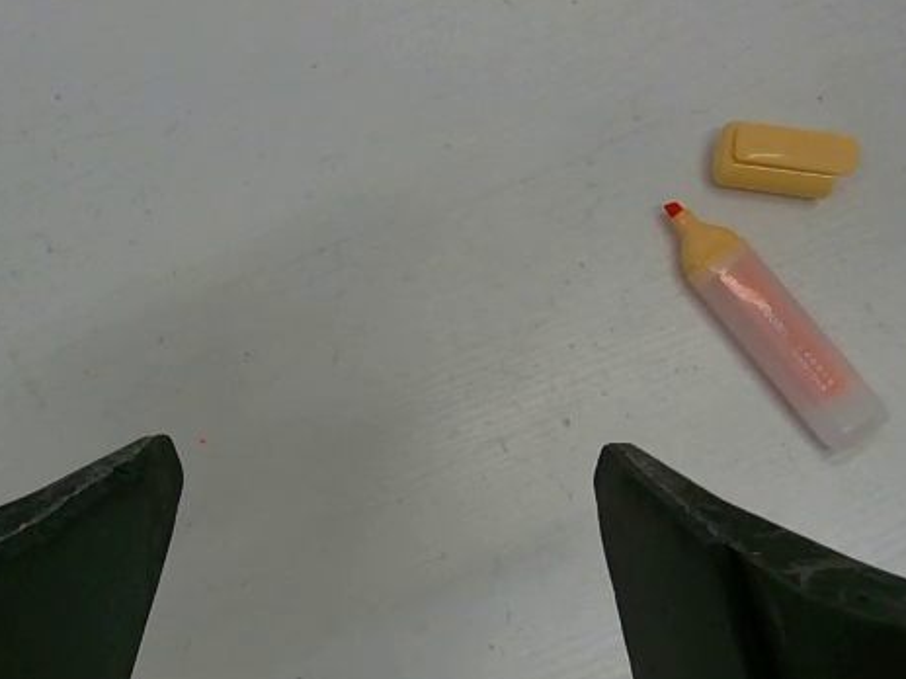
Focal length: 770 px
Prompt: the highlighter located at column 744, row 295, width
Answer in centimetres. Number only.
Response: 2.2

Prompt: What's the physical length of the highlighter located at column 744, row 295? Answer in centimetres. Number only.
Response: 10.2

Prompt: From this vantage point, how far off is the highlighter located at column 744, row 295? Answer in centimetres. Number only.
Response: 26.3

